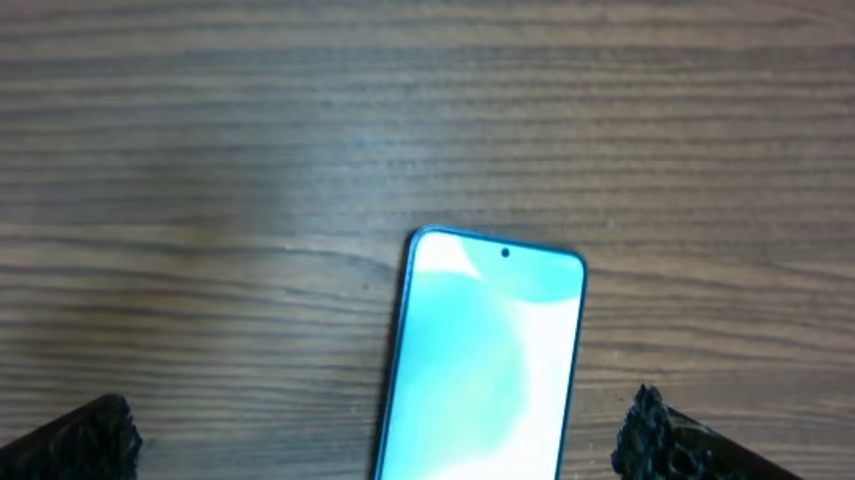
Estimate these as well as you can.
**Question:** Which way is the phone near x=473, y=430, left or right of the gripper jaws?
**Answer:** right

**Question:** How much farther forward along the tool axis is the phone near x=473, y=430 than the fingertips (centimetres)? Round it.
**Answer:** 7 cm

**Question:** vertical offset of the phone near x=473, y=430 from the tool axis in the gripper's frame (centimetres)? Round it.
**Answer:** 8 cm down

